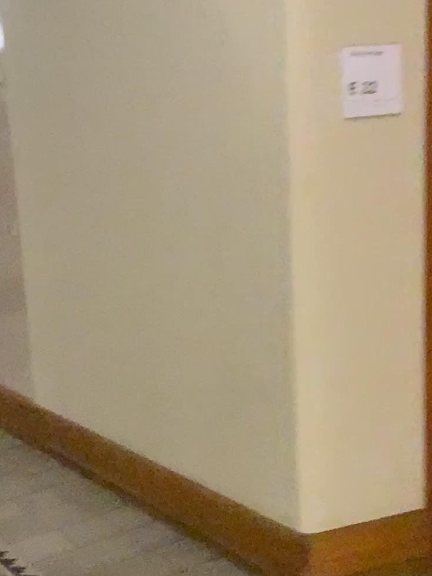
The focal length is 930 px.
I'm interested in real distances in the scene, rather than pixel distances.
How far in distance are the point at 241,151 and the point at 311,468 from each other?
40.7 inches

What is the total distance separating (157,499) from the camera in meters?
3.68

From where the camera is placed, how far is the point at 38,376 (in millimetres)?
4554

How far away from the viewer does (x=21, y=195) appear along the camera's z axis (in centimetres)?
442

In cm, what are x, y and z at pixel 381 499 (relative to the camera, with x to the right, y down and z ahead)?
(54, 69, 306)

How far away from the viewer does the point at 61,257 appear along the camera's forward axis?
4180 millimetres

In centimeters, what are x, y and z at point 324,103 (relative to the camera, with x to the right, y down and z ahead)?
(32, -54, 278)

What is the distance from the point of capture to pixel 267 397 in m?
3.09

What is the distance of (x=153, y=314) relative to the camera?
3609mm

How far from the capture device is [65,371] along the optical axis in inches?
170

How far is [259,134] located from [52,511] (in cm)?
179

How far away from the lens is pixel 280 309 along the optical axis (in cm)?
295

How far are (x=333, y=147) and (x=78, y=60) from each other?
1.43 metres

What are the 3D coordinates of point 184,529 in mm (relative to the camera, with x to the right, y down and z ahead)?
(-122, 922, 3537)

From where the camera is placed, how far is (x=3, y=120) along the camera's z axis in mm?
4467
